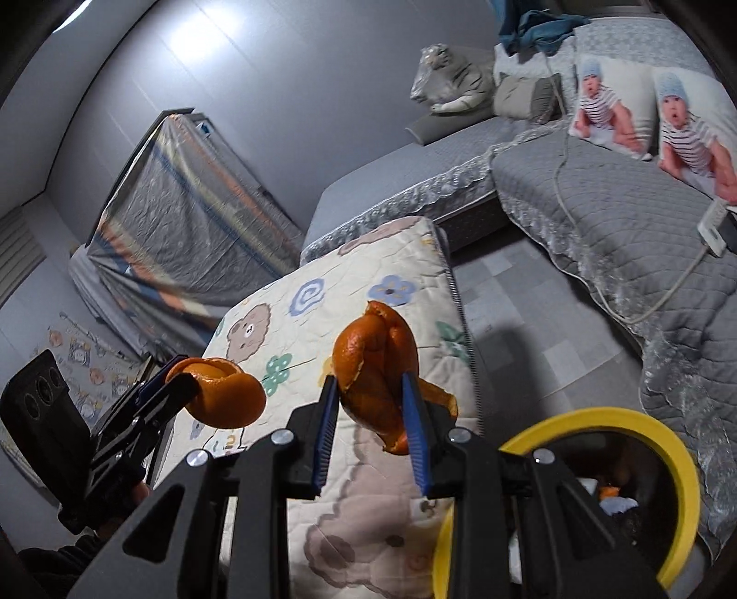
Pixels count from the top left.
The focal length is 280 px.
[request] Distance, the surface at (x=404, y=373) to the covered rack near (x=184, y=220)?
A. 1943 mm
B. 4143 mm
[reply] A
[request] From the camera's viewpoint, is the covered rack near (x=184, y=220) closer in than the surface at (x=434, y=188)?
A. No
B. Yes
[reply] A
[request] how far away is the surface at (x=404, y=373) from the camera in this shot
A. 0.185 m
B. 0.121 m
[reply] B
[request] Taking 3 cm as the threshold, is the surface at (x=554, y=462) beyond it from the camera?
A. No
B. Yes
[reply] B
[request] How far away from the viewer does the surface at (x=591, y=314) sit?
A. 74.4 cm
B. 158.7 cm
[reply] A
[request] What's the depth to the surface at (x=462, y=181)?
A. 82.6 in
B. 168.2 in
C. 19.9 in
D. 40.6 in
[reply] D
